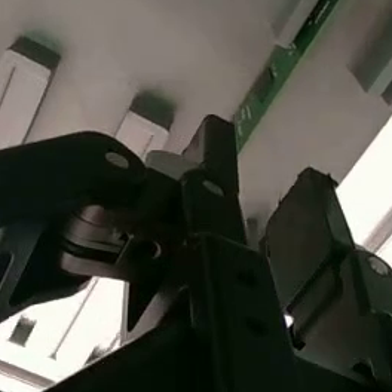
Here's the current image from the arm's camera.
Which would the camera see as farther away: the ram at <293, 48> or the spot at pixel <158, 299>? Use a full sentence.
Checking the ram at <293, 48> against the spot at pixel <158, 299>, the farther from the camera turns out to be the ram at <293, 48>.
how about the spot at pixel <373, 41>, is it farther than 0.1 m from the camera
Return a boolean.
true
